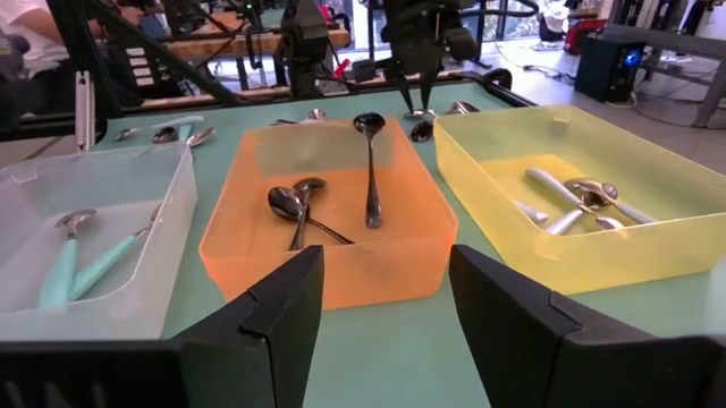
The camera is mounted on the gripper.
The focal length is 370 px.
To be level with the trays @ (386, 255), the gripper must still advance 14.0 cm.
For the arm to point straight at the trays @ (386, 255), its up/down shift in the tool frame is 7.1 cm down.
